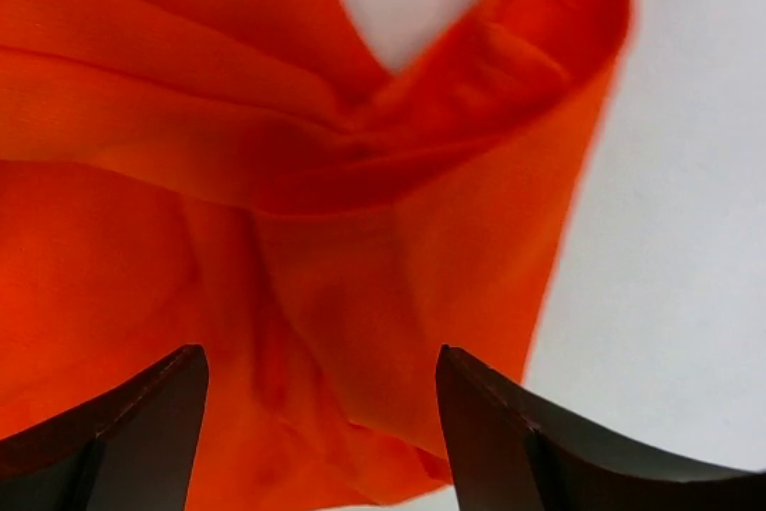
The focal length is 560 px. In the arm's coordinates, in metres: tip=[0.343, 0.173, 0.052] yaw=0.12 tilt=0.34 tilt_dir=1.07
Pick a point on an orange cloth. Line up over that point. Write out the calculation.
Orange cloth: pixel (146, 148)
Going straight down, the gripper lands at: (305, 314)
Gap right in the picture ≈ -0.037 m
Gap up in the picture ≈ 0.053 m
Picture right, in the arm's axes = (cos(yaw), sin(yaw)) = (cos(0.12), sin(0.12)) = (0.993, 0.120)
Picture up, in the arm's axes = (-sin(yaw), cos(yaw)) = (-0.120, 0.993)
Move = gap right × picture right + gap up × picture up = -0.037 × (0.993, 0.120) + 0.053 × (-0.120, 0.993) = (-0.043, 0.048) m
Goal = tip + move = (0.343, 0.173) + (-0.043, 0.048) = (0.300, 0.221) m
Length of the move = √((-0.043)² + 0.048²) = 0.064 m
Already lined up (within 0.02 m)? 0.064 ≥ 0.02, so no
